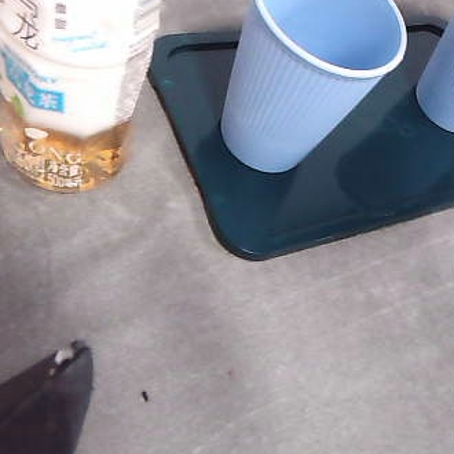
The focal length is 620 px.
In normalised coordinates running from -1 at the left edge to +1 at the right edge, is the tray at column 387, row 169's horizontal coordinate negative or positive? Answer: positive
If the image is split into two equal columns numbered 0 and 1 from the left, which holds the tray at column 387, row 169, column 1 or column 0? Answer: column 1
